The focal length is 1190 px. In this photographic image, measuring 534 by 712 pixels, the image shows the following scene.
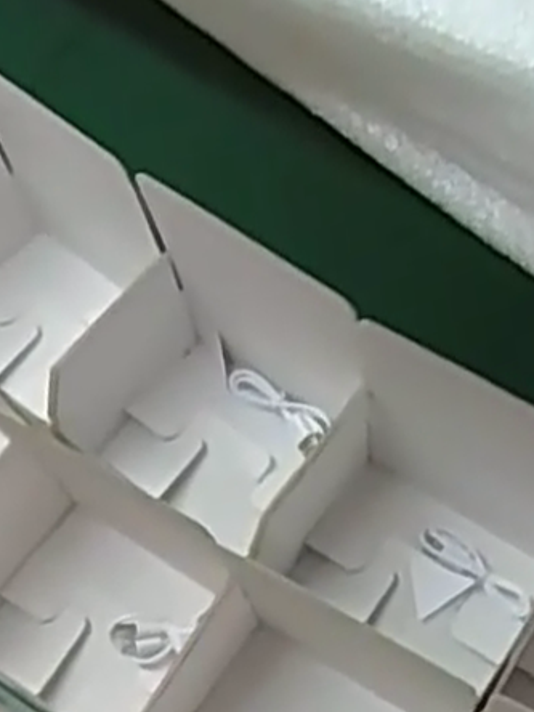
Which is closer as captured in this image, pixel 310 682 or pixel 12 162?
pixel 310 682

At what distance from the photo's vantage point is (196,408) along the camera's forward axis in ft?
2.543

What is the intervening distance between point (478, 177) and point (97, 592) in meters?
0.499

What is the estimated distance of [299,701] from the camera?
682 millimetres

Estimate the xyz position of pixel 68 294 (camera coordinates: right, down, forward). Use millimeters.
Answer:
(-135, -41, 835)

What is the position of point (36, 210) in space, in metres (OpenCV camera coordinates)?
(-0.156, -0.096, 0.837)

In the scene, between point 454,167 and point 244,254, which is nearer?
point 454,167

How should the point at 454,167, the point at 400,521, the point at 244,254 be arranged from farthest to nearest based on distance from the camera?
1. the point at 400,521
2. the point at 244,254
3. the point at 454,167

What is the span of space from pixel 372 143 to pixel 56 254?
1.857 ft

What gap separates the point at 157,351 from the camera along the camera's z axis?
771 mm

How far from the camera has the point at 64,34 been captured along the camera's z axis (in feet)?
3.558

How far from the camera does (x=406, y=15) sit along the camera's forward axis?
24.7 centimetres

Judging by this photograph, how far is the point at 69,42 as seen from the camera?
3.557 feet

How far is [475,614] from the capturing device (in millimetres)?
694

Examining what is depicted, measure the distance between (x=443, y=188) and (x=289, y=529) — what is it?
397mm

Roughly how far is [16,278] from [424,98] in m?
0.600

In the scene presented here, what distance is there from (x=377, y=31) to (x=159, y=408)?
0.540 metres

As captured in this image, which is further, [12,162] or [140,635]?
[12,162]

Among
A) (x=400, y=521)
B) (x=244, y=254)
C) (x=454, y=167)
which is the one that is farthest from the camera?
(x=400, y=521)

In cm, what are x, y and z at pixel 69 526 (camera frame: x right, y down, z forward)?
(-12.4, 10.8, 75.2)

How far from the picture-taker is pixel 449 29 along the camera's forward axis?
243 mm

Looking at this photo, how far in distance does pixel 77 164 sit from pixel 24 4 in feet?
1.433

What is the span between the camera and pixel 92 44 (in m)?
1.071
